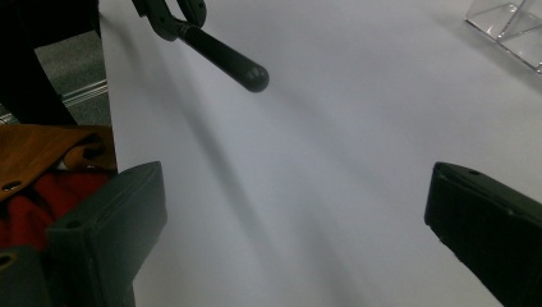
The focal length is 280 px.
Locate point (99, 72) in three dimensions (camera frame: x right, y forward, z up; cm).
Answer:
(-82.3, 132.4, 38.6)

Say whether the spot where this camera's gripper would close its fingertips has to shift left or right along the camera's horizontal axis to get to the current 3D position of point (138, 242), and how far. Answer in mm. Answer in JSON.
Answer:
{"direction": "left", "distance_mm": 44}

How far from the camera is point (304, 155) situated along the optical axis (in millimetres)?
208

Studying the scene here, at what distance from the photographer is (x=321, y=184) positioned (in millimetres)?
194

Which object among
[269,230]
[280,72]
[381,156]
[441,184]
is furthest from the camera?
[280,72]

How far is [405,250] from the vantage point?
166 mm

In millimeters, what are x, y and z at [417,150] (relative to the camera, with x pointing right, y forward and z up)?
(107, 201, 2)

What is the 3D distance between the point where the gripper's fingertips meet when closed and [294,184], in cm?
8.5

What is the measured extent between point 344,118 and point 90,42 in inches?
66.94

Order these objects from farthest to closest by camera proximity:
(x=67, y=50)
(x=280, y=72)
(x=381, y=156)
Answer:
(x=67, y=50) → (x=280, y=72) → (x=381, y=156)

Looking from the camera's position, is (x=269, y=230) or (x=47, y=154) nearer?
(x=269, y=230)

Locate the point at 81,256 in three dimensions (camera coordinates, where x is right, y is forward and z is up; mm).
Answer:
(-38, 55, -21)

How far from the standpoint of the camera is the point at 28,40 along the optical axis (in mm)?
350

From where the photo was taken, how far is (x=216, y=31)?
0.989ft

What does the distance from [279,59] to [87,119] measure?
1.20m

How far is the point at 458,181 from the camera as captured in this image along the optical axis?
78 mm

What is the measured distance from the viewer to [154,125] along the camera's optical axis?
237mm

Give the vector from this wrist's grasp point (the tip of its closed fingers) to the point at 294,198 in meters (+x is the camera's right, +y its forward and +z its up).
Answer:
(0.008, 0.078, -0.025)

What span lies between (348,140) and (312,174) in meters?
0.04

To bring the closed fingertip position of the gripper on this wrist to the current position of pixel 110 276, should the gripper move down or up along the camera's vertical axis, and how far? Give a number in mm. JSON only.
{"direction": "down", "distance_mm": 21}

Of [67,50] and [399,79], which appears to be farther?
[67,50]

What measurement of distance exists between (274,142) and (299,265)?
0.09 meters

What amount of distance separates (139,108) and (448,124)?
256 millimetres

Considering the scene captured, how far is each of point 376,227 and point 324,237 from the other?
0.03m

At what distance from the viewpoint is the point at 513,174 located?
184 mm

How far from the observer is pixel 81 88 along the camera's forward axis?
50.17 inches

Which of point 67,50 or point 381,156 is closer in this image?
point 381,156
